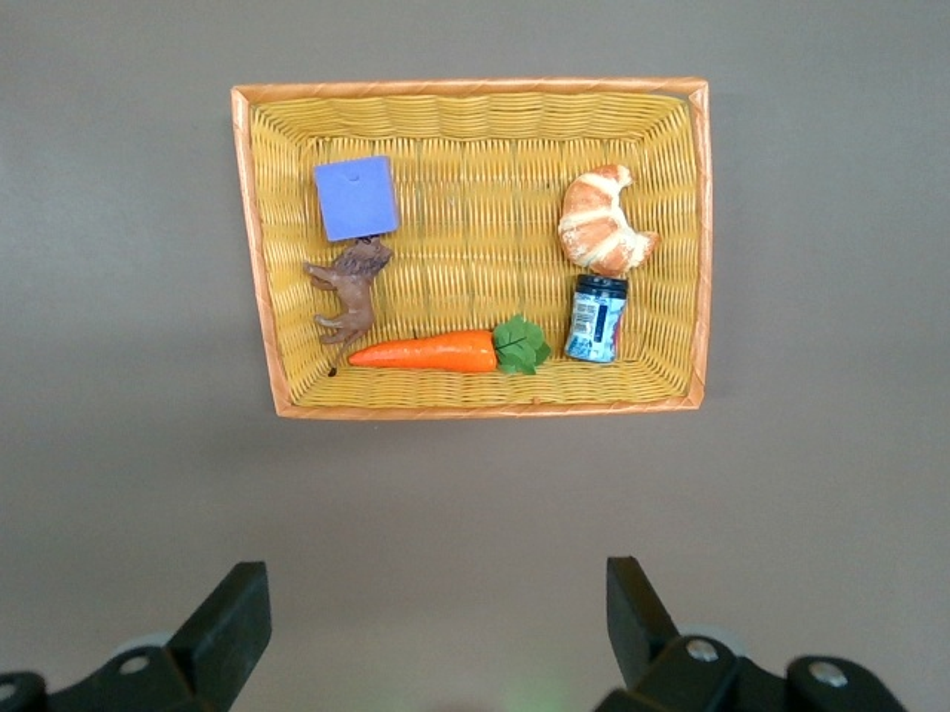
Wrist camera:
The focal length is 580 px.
<question>The gripper should point straight at the yellow tray @ (x=486, y=155). How far must it move in each in-plane direction (centimetres)? Leave out the unit. Positive means right and up.</question>
<answer>(+2.2, +20.4)</answer>
<question>What distance along the pointing axis separates the jaws from the yellow tray @ (x=486, y=155) (centimetres)? Leave out the unit.</question>
<answer>39.5</answer>
